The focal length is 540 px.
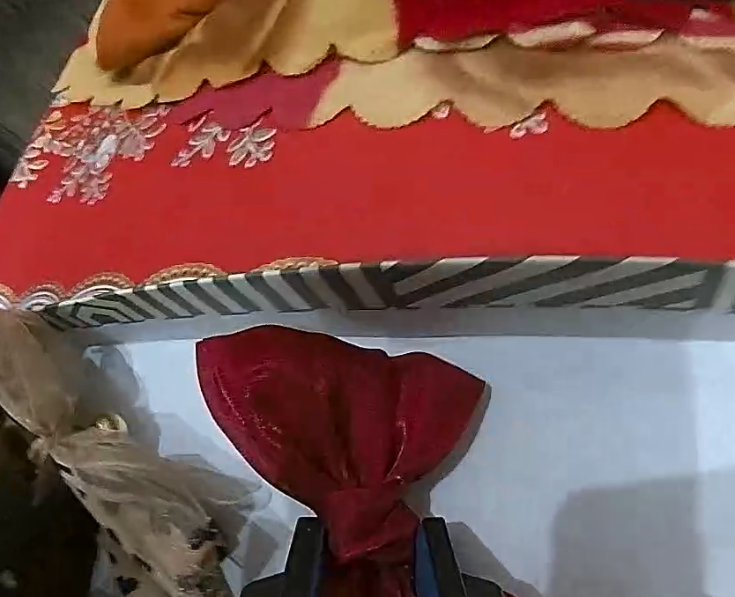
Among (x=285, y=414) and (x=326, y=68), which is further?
(x=326, y=68)

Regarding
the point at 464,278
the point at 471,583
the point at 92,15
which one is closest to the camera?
the point at 471,583

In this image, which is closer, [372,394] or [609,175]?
[372,394]

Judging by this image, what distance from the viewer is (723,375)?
0.365 ft

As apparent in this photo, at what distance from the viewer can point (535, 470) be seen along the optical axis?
120 millimetres

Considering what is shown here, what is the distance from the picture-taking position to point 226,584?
0.126 meters

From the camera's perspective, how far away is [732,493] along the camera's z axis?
100 millimetres

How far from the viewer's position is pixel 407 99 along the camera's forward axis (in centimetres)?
18.9

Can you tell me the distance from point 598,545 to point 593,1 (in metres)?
0.182

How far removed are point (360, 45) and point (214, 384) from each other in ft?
0.498

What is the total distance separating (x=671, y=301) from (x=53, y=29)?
767 mm

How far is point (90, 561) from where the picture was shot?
13.6 cm

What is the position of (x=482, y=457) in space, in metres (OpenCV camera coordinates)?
(0.028, 0.038, 0.126)

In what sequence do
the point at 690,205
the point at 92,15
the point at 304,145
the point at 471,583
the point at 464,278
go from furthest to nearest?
1. the point at 92,15
2. the point at 304,145
3. the point at 690,205
4. the point at 464,278
5. the point at 471,583

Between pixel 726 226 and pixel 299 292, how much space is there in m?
0.120

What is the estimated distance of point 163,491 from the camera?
0.132 m

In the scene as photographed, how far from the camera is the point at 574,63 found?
0.168 m

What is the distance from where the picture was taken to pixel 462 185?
16.8 cm

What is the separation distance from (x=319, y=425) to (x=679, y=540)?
88 millimetres

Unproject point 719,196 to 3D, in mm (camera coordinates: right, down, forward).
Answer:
(102, -35, 135)

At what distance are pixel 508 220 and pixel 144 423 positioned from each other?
0.443ft

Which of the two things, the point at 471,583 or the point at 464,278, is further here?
the point at 464,278

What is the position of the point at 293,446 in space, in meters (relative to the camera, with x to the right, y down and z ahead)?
(-0.016, 0.032, 0.116)
